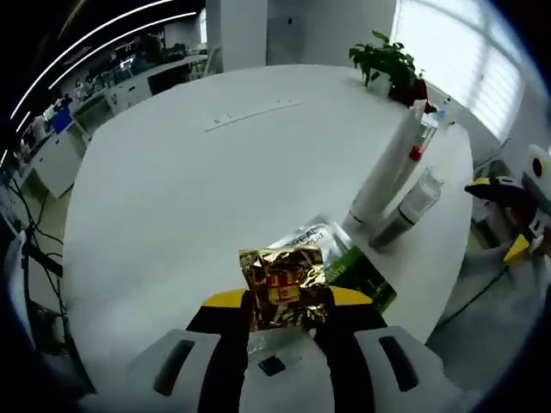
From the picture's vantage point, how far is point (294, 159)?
0.317m

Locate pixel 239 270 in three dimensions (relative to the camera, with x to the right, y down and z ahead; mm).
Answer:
(-46, 75, 200)

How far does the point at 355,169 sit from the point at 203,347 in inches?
13.20

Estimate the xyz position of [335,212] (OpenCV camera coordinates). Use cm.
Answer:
(8.1, 0.8, 25.5)

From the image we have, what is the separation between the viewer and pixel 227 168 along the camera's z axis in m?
0.299

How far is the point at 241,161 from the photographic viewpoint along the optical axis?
1.018 ft

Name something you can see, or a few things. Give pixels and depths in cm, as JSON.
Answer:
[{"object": "white table", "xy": [189, 198], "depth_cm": 25.8}, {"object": "gold foil sachet", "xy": [282, 288], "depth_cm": 11.4}, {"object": "green sachet", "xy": [366, 275], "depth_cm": 19.6}]

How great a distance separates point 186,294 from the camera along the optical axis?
177mm

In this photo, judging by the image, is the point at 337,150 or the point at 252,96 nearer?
the point at 337,150

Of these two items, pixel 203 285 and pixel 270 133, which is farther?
pixel 270 133

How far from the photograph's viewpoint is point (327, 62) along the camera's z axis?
2.040 meters

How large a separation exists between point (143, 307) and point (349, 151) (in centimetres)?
44.1

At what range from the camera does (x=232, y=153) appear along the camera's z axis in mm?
322

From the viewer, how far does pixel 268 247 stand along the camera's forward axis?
0.219m

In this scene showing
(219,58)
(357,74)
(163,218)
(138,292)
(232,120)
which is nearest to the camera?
(138,292)

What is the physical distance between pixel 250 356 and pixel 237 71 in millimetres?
1087

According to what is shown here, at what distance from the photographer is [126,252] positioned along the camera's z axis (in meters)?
0.195

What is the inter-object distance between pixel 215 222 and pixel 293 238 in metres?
0.106
